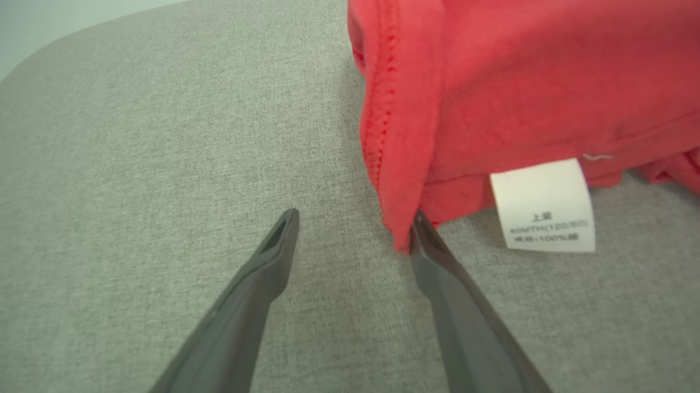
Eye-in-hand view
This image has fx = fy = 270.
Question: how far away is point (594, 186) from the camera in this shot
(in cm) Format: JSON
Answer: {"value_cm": 10.6}

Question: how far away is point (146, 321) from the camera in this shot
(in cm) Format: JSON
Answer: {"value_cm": 10.0}

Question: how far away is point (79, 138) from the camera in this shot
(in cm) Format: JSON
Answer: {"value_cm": 15.3}

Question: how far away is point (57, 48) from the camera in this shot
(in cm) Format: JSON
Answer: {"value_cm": 23.9}

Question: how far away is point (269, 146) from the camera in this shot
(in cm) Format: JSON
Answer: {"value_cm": 13.1}

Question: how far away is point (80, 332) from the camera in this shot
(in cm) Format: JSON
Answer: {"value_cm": 10.1}

